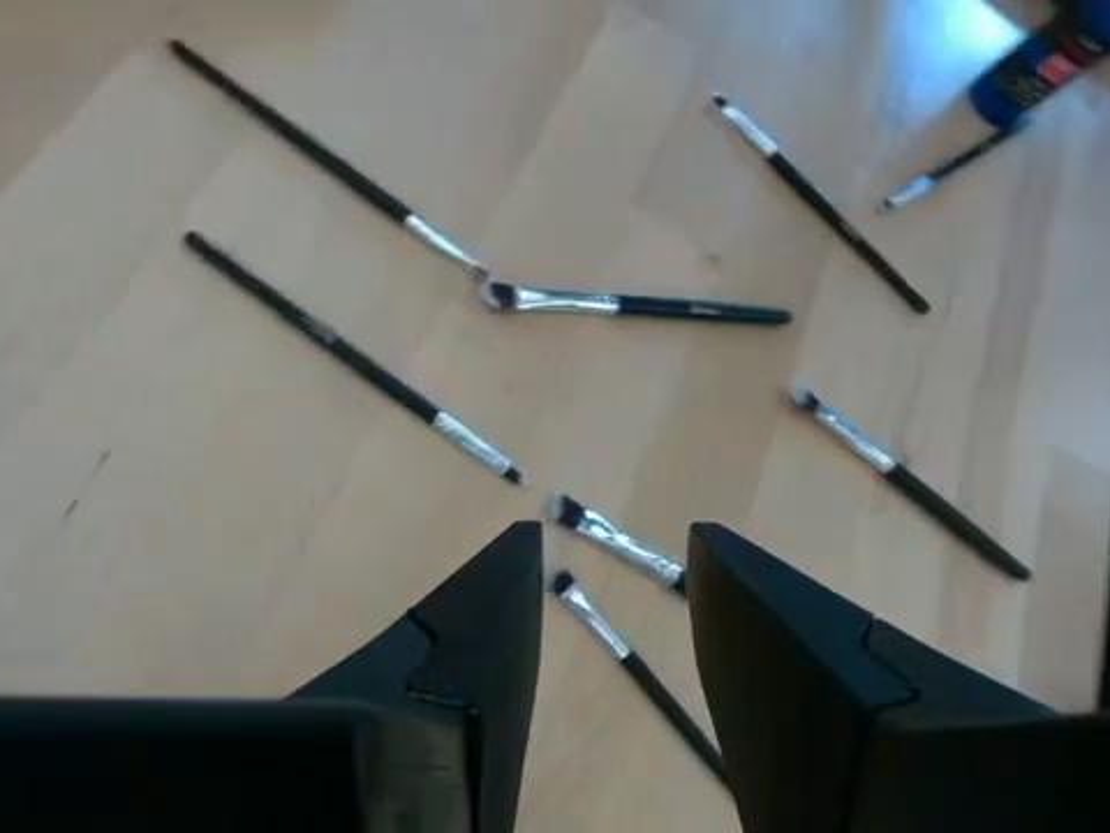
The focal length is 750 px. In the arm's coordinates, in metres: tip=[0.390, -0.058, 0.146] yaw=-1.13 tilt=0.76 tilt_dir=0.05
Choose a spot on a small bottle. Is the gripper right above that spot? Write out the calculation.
Small bottle: pixel (1007, 96)
Going straight down, the gripper lands at: (417, 629)
Error right in the image: about 0.294 m
Error up in the image: about 0.279 m
Image right, in the arm's axes = (cos(yaw), sin(yaw)) = (cos(-1.13), sin(-1.13)) = (0.427, -0.904)
Image up, in the arm's axes = (-sin(yaw), cos(yaw)) = (0.904, 0.427)
Move = error right * image right + error up * image up = 0.294 * (0.427, -0.904) + 0.279 * (0.904, 0.427) = (0.378, -0.147) m
New position = tip + move = (0.390, -0.058) + (0.378, -0.147) = (0.768, -0.205) m
Distance to move = sqrt(0.378^2 + (-0.147)^2) = 0.406 m
Lined up (within 0.02 m)? 0.406 >= 0.02, so no
